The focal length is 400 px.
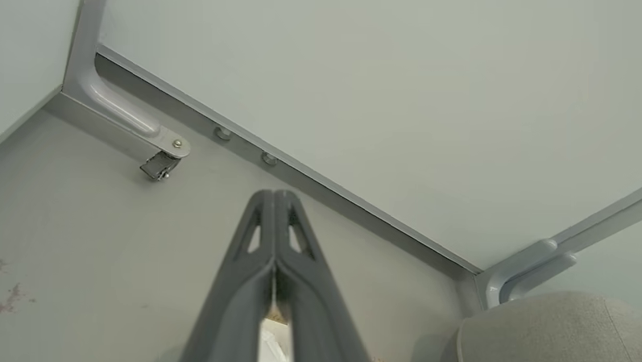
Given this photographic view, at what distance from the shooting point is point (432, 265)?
975 mm

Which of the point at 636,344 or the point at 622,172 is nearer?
the point at 636,344

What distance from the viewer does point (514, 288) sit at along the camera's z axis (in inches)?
37.90

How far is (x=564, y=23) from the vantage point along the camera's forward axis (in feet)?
1.93

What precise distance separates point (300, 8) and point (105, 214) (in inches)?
16.68

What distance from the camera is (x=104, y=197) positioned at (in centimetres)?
55.8

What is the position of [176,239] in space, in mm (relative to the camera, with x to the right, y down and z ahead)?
(-226, 92, 594)

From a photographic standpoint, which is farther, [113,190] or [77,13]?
[113,190]

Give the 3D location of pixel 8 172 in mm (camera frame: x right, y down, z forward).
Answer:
(-437, -12, 487)

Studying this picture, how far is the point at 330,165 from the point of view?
77.7 cm

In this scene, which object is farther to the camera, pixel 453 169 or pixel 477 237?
pixel 477 237

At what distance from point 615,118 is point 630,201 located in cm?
21.1

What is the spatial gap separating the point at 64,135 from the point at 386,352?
66.5cm

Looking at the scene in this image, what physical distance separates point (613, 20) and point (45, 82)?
775 mm

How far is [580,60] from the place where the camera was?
0.62 metres

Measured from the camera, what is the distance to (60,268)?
461mm

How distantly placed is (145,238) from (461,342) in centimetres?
53.6

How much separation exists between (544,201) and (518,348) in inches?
12.82

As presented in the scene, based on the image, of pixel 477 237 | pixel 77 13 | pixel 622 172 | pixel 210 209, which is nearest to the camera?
pixel 77 13

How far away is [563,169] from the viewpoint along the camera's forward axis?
754mm

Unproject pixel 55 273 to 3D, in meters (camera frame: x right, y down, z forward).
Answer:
(-0.338, 0.120, 0.456)

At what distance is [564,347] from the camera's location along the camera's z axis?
549mm

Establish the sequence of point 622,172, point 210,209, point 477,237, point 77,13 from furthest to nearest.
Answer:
point 477,237, point 622,172, point 210,209, point 77,13
